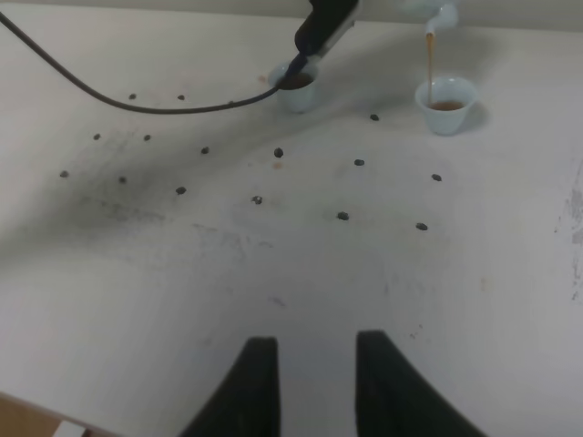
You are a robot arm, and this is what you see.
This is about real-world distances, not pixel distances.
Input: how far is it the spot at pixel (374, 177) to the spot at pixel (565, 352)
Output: about 232 mm
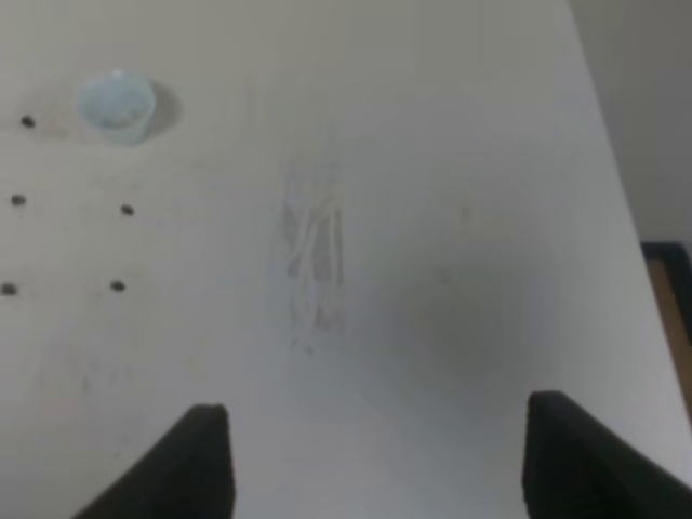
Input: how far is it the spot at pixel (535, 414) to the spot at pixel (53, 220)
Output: about 439 mm
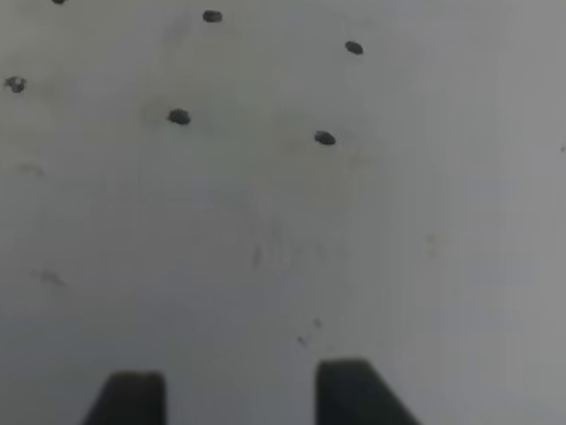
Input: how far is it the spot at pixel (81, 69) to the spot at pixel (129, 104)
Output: about 35 mm
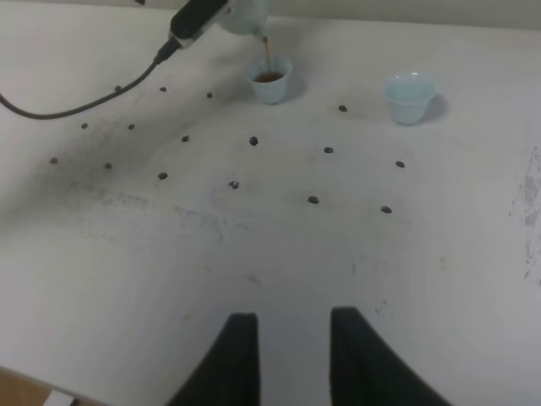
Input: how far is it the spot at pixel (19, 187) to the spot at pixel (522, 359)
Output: about 594 mm
